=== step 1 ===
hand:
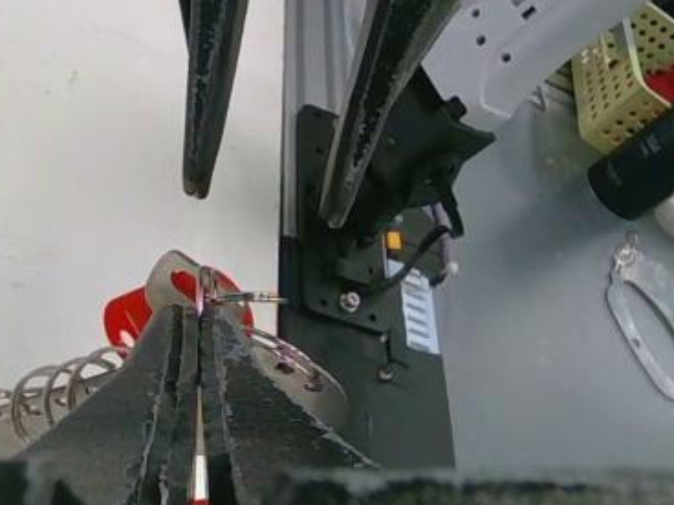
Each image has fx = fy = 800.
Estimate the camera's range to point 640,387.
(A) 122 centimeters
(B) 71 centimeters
(B)
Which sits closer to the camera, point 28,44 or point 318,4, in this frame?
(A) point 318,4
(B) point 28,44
(B)
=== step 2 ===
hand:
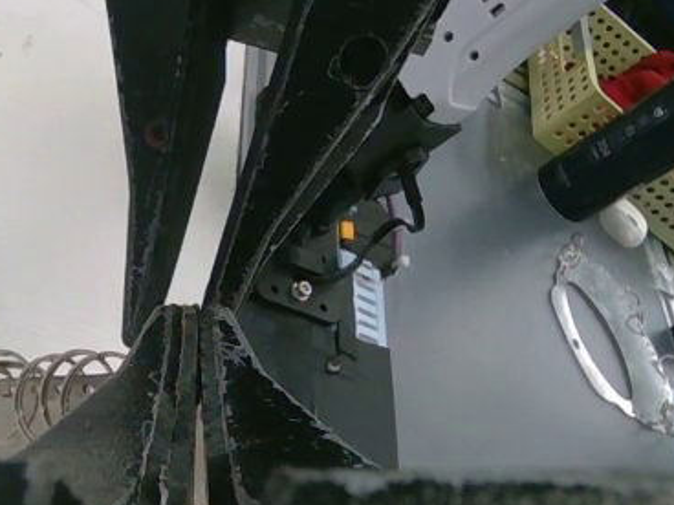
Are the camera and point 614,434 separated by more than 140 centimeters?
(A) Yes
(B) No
(B)
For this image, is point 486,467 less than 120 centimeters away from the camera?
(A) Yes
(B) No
(A)
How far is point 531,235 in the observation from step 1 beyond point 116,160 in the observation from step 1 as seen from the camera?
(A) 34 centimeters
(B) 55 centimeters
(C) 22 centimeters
(C)
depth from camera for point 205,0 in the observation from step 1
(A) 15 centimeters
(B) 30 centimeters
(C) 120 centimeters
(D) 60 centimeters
(A)
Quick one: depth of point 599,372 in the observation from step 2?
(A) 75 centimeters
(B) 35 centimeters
(A)
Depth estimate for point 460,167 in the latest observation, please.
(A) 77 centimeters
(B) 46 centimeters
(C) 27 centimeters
(A)
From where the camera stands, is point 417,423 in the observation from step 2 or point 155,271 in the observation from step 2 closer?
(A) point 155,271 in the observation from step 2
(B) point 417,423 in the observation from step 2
(A)
